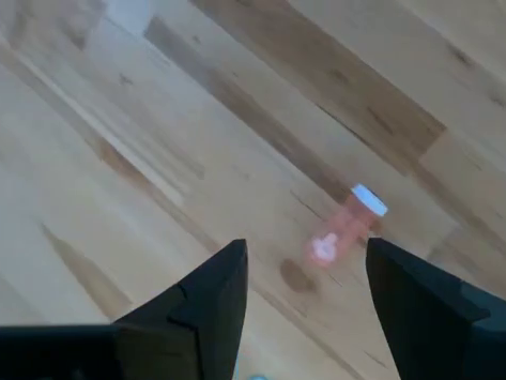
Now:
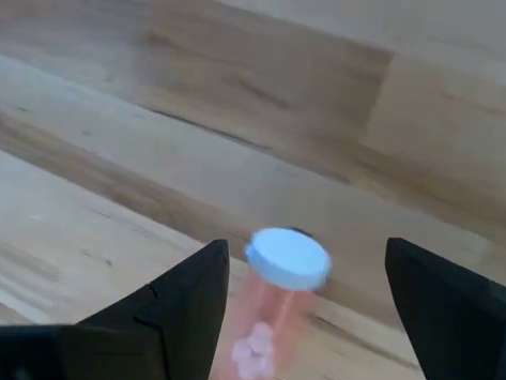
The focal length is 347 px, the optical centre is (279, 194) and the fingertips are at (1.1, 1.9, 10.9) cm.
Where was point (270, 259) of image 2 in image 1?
[356, 196]
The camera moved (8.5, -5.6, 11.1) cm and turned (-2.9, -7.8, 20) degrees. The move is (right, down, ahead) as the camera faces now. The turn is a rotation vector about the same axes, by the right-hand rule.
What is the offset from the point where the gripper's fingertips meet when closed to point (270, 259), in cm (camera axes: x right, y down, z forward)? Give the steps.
In image 1: (356, 196)
Lens distortion: small
Corrected for the turn = (356, 196) rotated by (2.9, 7.8, -20) degrees = (399, 142)
Shift in x = 399 - 270 = 129 px
Pixels from centre = 399 - 279 = 120 px
Depth = (focal length * move right - pixels from centre * move ahead) / shift = (347 * 8.5 - 120 * 11.1) / 129 = (2949.5 - 1332) / 129 = 1617.5 / 129 = 12.5 cm
Right of the camera = (x - centre x) * depth / focal length = (270 - 279) * 12.5 / 347 = -0.3 cm
Down from the camera = (y - centre y) * depth / focal length = (259 - 194) * 12.5 / 347 = 2.3 cm
Offset = (right, down, depth) - fingertips = (-0.3, 2.3, 12.5) - (1.1, 1.9, 10.9) = (-1.4, 0.4, 1.6) cm
Between the fingers? maybe
